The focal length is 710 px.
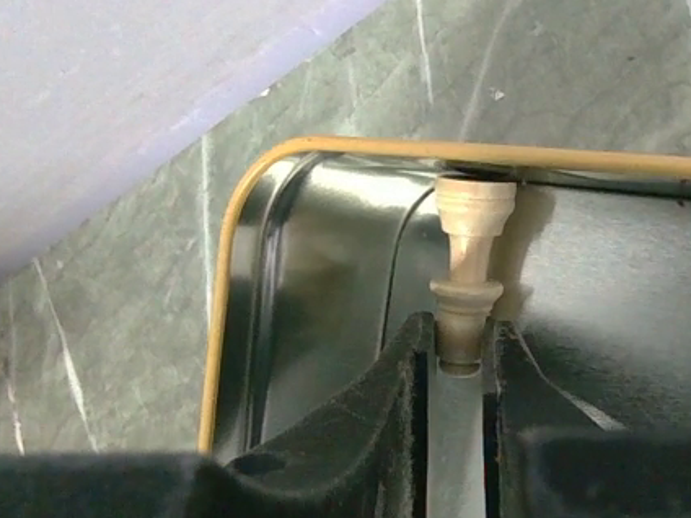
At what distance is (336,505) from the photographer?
0.194 ft

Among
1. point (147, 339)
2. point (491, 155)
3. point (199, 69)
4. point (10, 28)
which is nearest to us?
point (491, 155)

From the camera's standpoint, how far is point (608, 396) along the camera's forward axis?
0.14m

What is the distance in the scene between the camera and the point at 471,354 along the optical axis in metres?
0.15

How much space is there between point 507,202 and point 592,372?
4.0 cm

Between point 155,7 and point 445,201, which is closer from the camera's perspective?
point 445,201

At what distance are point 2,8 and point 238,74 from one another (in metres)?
0.06

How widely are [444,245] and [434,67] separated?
47 millimetres

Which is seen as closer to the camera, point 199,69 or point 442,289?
point 442,289

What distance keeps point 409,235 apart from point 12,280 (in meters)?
0.19

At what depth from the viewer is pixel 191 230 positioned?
0.23 m

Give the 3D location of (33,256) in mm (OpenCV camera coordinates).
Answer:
(-107, -1, 277)

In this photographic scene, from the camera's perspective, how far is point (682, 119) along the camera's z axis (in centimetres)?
13.2

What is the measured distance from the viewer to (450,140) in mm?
167

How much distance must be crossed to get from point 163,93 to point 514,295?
0.393 ft

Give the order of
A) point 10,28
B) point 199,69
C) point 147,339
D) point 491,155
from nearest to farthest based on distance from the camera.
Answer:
point 491,155 < point 10,28 < point 199,69 < point 147,339

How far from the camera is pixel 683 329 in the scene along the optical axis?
0.13 metres

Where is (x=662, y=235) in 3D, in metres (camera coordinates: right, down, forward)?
(0.063, -0.005, 0.131)

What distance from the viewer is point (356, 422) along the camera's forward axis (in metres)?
0.09

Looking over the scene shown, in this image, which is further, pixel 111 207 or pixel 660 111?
pixel 111 207

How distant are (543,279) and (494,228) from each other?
0.02 meters

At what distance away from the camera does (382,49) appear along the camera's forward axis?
181 millimetres

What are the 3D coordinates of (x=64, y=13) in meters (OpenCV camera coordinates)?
(-0.064, -0.057, 0.179)
